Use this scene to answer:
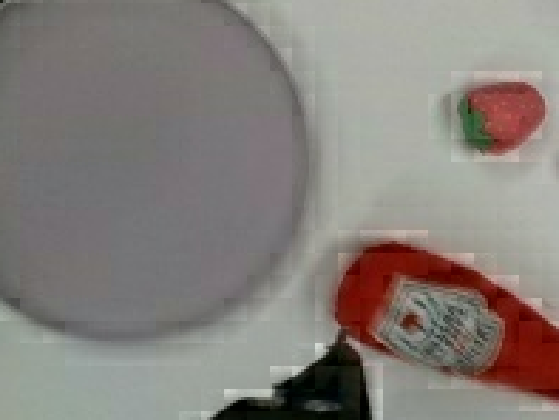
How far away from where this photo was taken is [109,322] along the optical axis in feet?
1.816

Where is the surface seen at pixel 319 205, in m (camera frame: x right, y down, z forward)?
(0.026, -0.003, 0.568)

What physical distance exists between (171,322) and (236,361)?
0.049 metres

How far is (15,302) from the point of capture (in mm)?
552

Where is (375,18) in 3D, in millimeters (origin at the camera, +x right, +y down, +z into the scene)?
(63, -125, 570)

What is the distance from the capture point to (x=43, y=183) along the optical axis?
55.1 centimetres

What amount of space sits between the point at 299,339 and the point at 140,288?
0.351 ft

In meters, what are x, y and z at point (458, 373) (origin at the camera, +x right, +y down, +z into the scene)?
(0.112, 0.102, 0.544)

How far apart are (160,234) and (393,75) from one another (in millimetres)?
182

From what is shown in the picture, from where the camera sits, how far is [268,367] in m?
0.567

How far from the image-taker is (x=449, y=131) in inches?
22.50

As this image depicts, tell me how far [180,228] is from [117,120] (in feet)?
0.255

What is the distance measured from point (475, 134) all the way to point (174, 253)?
0.686 feet

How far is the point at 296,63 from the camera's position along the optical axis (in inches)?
22.28

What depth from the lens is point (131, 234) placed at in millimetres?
555

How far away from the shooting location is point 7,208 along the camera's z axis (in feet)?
1.809

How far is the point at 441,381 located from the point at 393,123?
17.3 centimetres

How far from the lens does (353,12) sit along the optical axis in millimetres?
569
